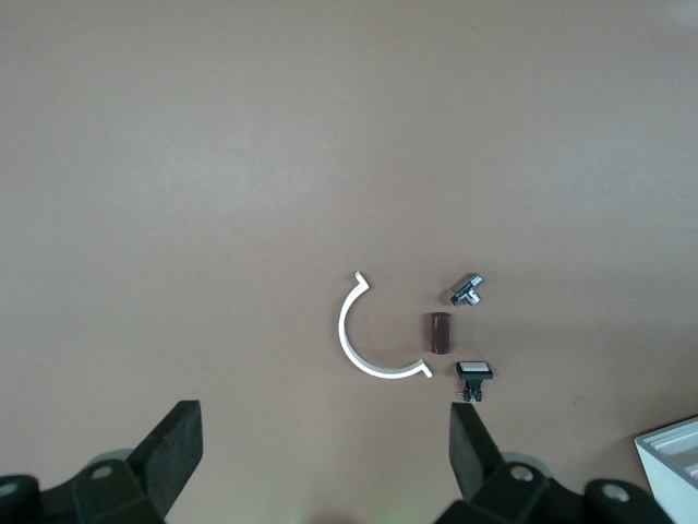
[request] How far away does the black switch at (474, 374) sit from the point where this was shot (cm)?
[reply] 66 cm
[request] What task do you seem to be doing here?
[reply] I seem to be getting ready to pick up or sort small parts lying on a plain surface.
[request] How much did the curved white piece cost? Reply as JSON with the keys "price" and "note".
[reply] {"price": null, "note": "The price can't be told from the photo."}
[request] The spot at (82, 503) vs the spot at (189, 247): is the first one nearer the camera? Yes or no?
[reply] Yes
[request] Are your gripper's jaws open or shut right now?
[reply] They are open, with a wide gap between them.
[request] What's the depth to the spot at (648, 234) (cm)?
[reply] 65 cm
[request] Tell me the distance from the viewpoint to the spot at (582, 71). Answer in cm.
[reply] 62 cm
